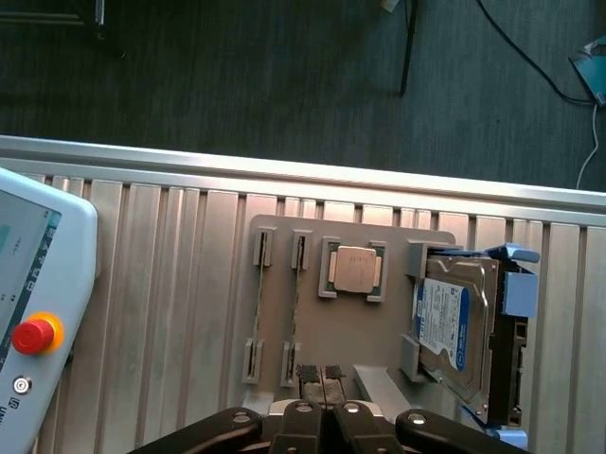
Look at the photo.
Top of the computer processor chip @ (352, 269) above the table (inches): 0.9
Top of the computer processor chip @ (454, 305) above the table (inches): 6.0
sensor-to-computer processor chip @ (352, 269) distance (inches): 14.2
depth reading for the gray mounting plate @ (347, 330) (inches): 14.6
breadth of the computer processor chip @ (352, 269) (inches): 1.7
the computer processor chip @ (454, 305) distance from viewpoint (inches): 10.9
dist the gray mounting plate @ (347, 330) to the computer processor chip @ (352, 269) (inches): 2.5
